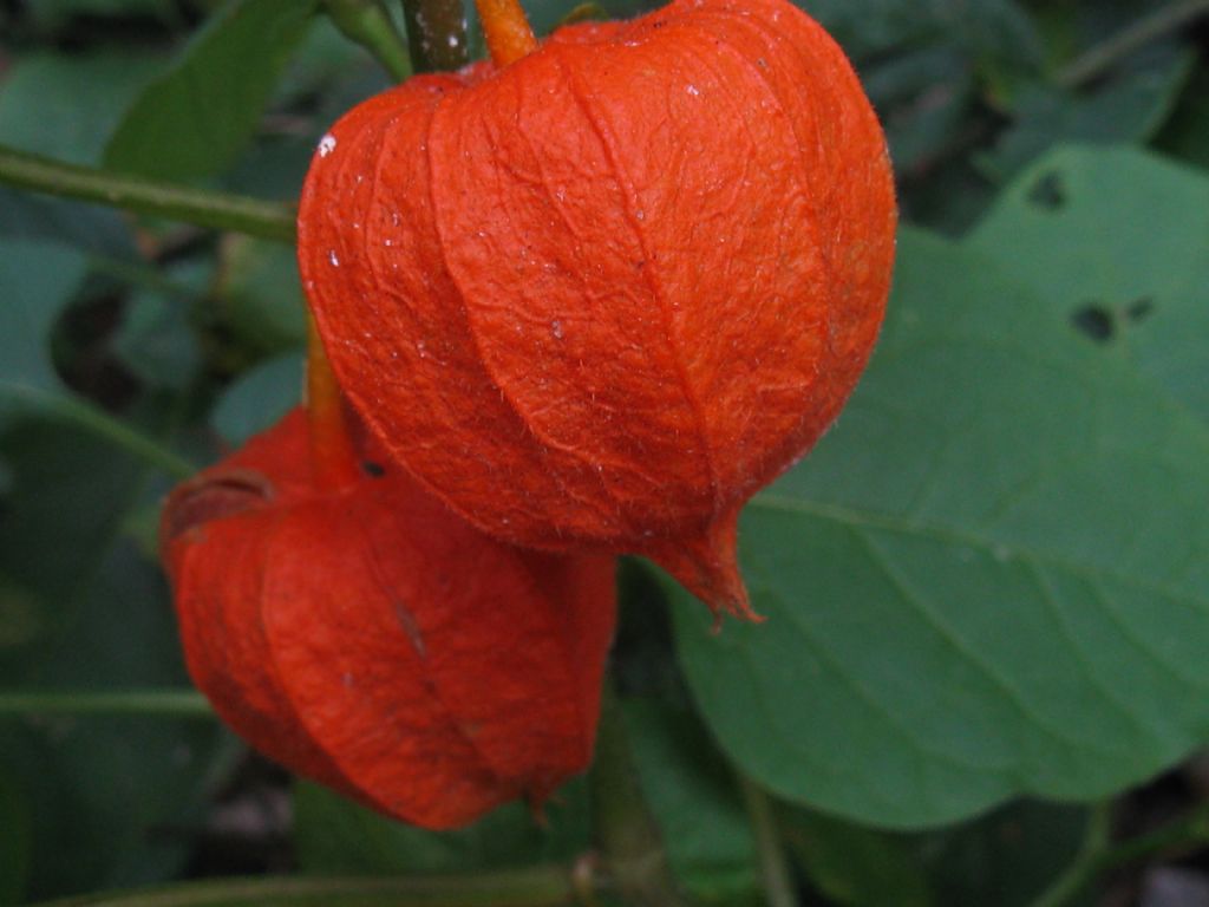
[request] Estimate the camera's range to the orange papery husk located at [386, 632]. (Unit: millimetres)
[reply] 173 mm
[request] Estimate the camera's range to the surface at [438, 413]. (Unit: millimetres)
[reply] 155 mm
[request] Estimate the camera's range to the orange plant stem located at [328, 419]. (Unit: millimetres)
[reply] 184 mm
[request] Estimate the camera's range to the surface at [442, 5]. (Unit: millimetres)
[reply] 175 mm
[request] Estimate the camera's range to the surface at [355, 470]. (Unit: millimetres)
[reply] 184 mm
